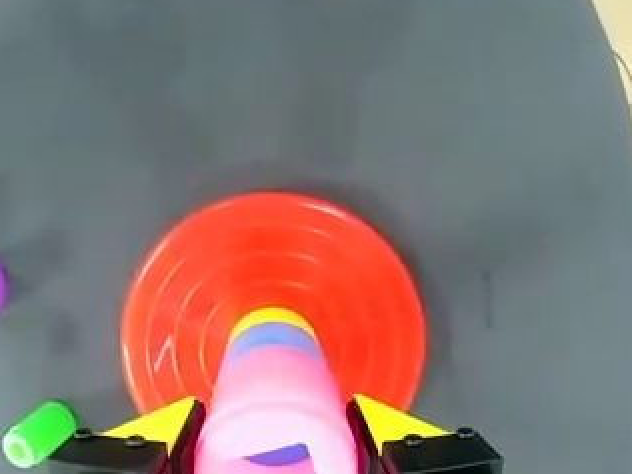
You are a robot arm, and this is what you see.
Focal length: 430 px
How far from the camera would you say pixel [103, 45] is? Answer in m.
Answer:
0.239
How far is pixel [215, 125] from me, looking through this camera? Answer in m.
Answer:
0.242
What's the camera's distance to pixel [105, 337]? Answer in m.
Answer:
0.226
For pixel [277, 231] and pixel [449, 73], whose distance to the camera is larger?
Answer:
pixel [449, 73]
